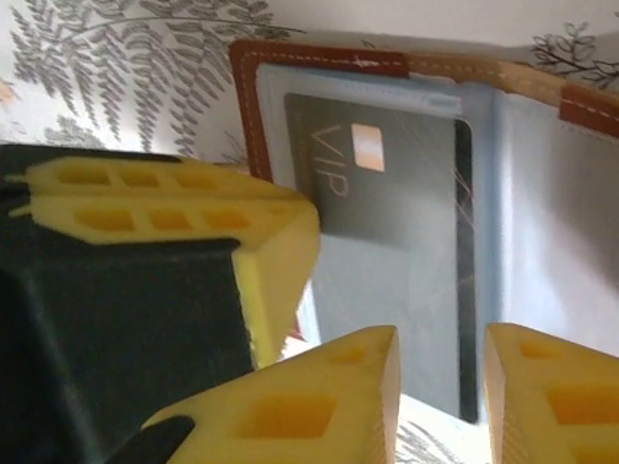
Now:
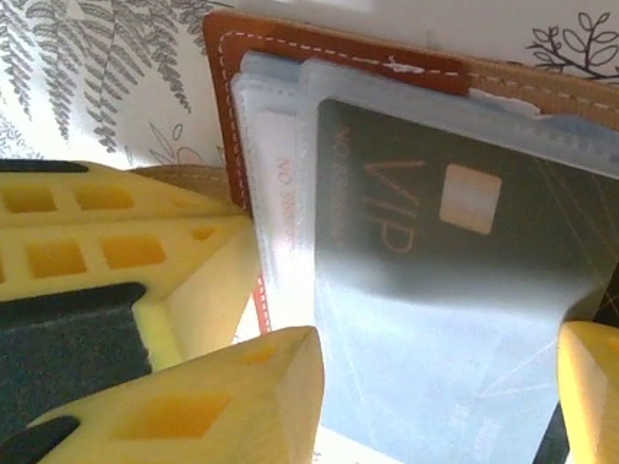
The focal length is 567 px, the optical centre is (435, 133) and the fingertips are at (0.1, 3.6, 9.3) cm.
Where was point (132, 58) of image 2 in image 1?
[216, 77]
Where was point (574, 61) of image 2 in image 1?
[564, 58]
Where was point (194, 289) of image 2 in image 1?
[275, 246]
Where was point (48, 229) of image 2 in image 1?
[158, 199]
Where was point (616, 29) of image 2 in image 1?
[592, 34]
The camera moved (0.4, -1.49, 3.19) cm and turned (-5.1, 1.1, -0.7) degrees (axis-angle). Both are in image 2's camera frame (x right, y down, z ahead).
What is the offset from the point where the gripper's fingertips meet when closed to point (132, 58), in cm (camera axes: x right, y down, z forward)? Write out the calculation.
Match in image 1: (216, 77)
Lens distortion: small
Corrected for the turn = (216, 77) rotated by (5.1, -1.1, 0.7) degrees = (201, 22)
Shift in x = 201 - 132 = 69 px
Pixels from centre = 201 - 435 = -234 px
Depth = (focal length · move right - pixels from centre · move ahead) / shift = (567 · 0.4 - (-234) · 3.19) / 69 = (226.8 - (-746.46)) / 69 = 973.26 / 69 = 14.1 cm
Right of the camera = (x - centre x) · depth / focal length = (132 - 435) · 14.1 / 567 = -7.5 cm
Down from the camera = (y - centre y) · depth / focal length = (58 - 133) · 14.1 / 567 = -1.9 cm
From the fingertips = (right, down, depth) - fingertips = (-7.5, -1.9, 14.1) - (0.1, 3.6, 9.3) = (-7.6, -5.5, 4.8) cm
Between the fingers? no
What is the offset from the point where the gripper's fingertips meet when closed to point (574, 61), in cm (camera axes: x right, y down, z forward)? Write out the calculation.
Match in image 1: (564, 58)
Lens distortion: small
Corrected for the turn = (564, 58) rotated by (5.1, -1.1, 0.7) degrees = (556, 8)
Shift in y = 8 - 61 = -53 px
Pixels from centre = 8 - 133 = -125 px
Depth = (focal length · move down - pixels from centre · move ahead) / shift = (567 · (-1.49) - (-125) · 3.19) / (-53) = (-844.83 - (-398.75)) / (-53) = -446.08 / (-53) = 8.4 cm
Right of the camera = (x - centre x) · depth / focal length = (574 - 435) · 8.4 / 567 = 2.1 cm
Down from the camera = (y - centre y) · depth / focal length = (61 - 133) · 8.4 / 567 = -1.1 cm
From the fingertips = (right, down, depth) - fingertips = (2.1, -1.1, 8.4) - (0.1, 3.6, 9.3) = (2.0, -4.7, -0.9) cm
Between the fingers? no
